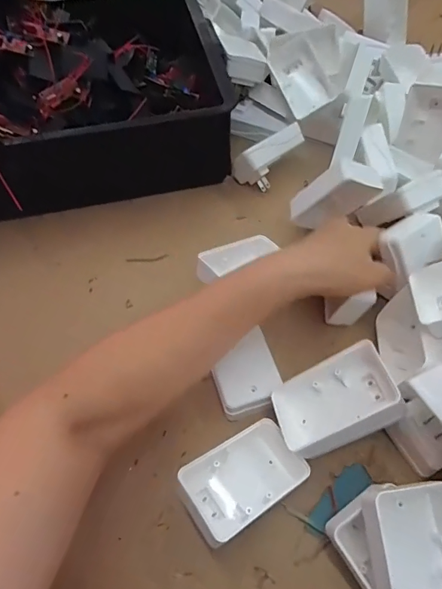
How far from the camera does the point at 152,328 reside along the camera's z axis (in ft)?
0.91

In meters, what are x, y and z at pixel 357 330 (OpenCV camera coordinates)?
(0.132, 0.035, 0.384)

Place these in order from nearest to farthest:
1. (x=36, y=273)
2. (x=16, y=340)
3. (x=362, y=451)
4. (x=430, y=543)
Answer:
(x=430, y=543)
(x=362, y=451)
(x=16, y=340)
(x=36, y=273)

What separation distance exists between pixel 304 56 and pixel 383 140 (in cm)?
18.3

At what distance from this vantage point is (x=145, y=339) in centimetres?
27.3

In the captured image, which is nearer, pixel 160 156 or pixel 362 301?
pixel 362 301

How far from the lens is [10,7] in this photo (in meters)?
0.49

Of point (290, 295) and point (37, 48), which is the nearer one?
point (290, 295)

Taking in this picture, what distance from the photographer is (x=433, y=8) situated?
76.6 cm

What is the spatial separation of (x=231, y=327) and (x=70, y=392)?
117mm

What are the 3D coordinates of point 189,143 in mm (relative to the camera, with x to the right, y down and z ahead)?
(-34, -169, 468)

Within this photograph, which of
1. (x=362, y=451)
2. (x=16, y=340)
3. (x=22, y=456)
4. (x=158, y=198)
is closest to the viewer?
(x=22, y=456)

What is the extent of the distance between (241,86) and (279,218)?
207 millimetres

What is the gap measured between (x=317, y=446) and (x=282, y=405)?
4.5 cm

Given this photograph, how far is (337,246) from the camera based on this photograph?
1.067 ft

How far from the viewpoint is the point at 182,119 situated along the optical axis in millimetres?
435

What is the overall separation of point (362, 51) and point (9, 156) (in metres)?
0.42

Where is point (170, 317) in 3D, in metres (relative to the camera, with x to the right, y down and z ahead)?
(-0.034, 0.016, 0.281)

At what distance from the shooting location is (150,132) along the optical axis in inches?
17.42

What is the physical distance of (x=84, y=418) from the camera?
0.25 m

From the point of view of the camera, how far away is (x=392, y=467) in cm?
31.1

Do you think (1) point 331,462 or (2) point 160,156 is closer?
(1) point 331,462

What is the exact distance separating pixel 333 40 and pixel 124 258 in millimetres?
383
